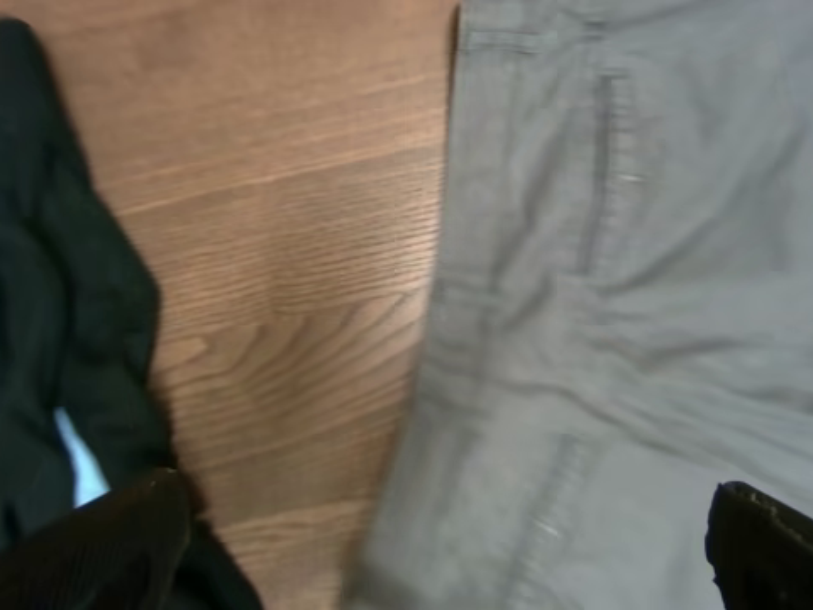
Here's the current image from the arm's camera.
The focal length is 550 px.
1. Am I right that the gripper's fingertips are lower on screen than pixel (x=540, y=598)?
no
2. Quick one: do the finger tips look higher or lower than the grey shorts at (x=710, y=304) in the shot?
lower
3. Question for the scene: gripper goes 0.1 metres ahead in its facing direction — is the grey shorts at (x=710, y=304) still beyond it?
yes
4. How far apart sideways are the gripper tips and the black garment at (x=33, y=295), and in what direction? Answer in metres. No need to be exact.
0.24 metres to the left
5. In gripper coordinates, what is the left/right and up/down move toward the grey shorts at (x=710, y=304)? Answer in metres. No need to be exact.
0.18 metres to the right, 0.09 metres down
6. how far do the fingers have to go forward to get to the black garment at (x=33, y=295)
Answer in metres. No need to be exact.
0.21 metres
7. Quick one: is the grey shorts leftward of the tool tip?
no
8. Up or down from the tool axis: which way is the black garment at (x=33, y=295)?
down
